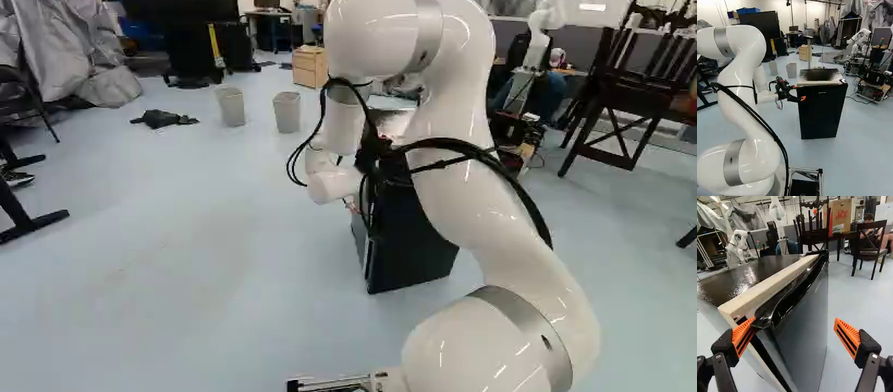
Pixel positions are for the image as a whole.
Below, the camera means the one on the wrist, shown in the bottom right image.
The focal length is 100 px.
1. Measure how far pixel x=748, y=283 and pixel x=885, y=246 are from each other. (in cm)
approximately 324.3 cm
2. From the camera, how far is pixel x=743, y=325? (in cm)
approximately 14.8 cm
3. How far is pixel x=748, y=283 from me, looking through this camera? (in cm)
approximately 26.5 cm
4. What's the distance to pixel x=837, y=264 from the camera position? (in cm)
approximately 271.9 cm
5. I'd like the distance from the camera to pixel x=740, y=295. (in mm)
approximately 214 mm
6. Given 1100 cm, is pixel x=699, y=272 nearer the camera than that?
yes
